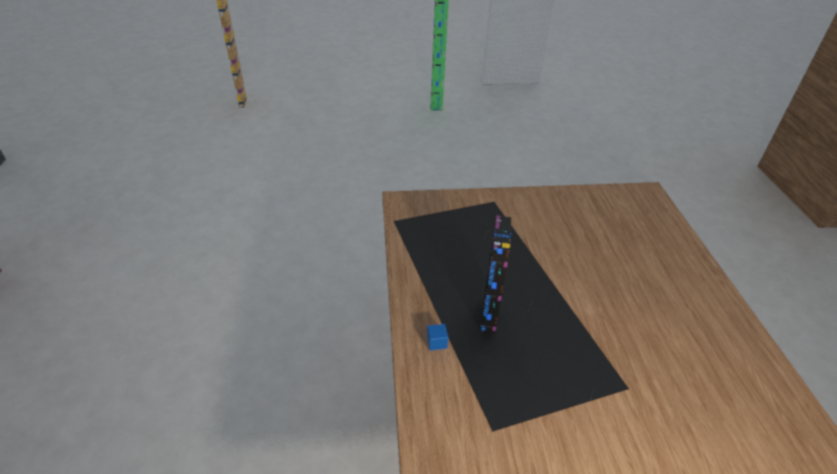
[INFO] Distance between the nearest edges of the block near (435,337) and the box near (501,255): 3.3 in
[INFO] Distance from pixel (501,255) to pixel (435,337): 9.3 in
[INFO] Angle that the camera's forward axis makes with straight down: 49°
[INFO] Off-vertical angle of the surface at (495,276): 0°
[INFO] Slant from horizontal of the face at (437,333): 2°
